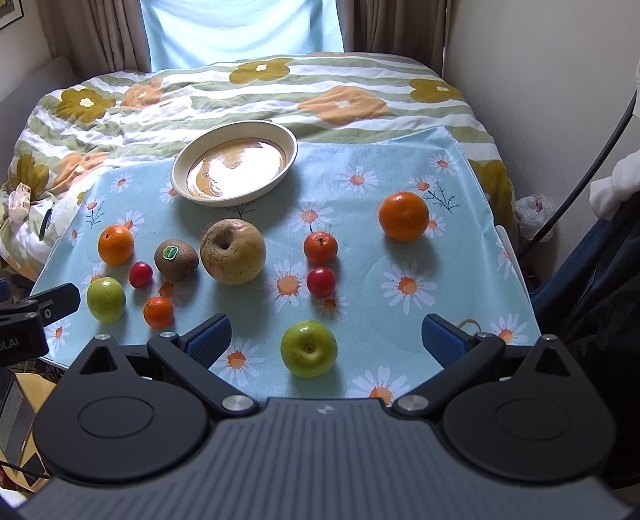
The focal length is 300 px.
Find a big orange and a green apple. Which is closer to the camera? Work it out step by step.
Big orange: pixel (403, 215), depth ≈ 32.6 cm
Green apple: pixel (307, 345), depth ≈ 24.4 cm
Comparison: 24.4 < 32.6
Closer: green apple
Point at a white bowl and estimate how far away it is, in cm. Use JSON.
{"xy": [267, 131], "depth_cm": 46.6}
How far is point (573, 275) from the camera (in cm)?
31.2
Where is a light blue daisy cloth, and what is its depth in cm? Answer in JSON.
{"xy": [456, 273], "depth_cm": 32.8}
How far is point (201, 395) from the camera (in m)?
0.060
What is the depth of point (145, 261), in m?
0.348
